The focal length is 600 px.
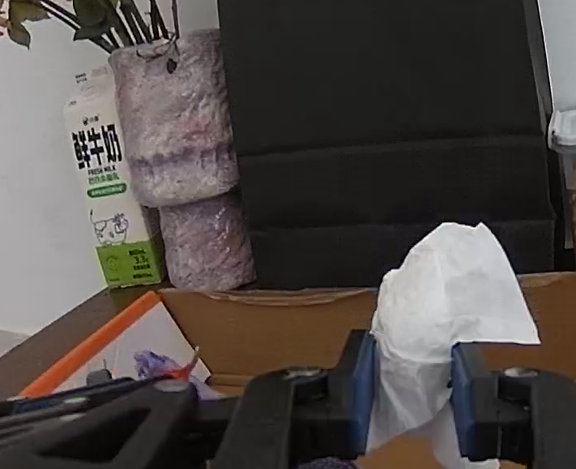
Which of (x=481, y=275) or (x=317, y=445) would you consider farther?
(x=481, y=275)

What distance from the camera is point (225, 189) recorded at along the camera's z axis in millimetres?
542

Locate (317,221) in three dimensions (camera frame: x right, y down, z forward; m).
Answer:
(0.024, -0.010, 0.494)

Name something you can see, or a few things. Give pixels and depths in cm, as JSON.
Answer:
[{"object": "crumpled white tissue", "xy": [451, 307], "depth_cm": 13.6}]

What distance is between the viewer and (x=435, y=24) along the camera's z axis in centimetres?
39.4

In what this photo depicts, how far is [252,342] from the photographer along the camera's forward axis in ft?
1.269

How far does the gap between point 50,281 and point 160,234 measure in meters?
0.352

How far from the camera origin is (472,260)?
144 mm

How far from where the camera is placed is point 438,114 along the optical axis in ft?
1.362

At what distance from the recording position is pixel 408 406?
0.128m

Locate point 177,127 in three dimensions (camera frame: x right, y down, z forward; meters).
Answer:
(-0.099, -0.092, 0.523)

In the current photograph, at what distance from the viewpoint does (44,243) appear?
0.874 m

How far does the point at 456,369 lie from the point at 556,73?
42.7cm

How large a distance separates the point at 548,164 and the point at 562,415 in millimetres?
345

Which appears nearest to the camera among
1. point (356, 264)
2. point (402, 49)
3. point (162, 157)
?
point (402, 49)

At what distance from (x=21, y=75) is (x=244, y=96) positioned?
0.473 meters

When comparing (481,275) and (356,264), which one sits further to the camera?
(356,264)

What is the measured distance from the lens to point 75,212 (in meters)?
0.812
